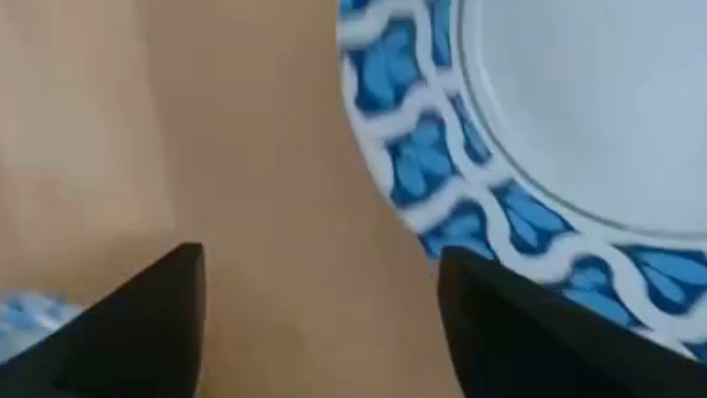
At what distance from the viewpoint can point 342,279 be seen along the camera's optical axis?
242 mm

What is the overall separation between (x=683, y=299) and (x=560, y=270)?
3.1cm

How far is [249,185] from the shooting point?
0.24m

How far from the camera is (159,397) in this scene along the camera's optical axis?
0.247 feet

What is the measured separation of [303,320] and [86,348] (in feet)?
0.61

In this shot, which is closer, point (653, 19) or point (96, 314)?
point (96, 314)

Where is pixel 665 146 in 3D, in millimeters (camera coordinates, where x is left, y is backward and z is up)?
(-88, -185, 15)

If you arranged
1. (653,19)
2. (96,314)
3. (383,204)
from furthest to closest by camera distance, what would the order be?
1. (383,204)
2. (653,19)
3. (96,314)

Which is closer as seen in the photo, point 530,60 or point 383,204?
point 530,60

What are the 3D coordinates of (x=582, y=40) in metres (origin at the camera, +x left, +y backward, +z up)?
(-0.067, -0.188, 0.047)

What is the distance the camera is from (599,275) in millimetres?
184

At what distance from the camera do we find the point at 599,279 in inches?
7.25

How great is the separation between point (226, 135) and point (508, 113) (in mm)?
107

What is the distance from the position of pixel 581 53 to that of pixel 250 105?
0.12 meters

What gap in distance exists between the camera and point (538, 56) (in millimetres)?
190

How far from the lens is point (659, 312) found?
178mm

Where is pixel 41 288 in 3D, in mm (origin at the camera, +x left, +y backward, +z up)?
(151, -279, -44)

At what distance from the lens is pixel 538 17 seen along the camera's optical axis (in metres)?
0.19

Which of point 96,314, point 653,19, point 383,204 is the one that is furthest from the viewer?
point 383,204

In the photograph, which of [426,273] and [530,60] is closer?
[530,60]

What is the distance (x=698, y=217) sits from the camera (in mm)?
183

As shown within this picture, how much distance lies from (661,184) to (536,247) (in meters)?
0.04

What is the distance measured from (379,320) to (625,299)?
0.302 feet
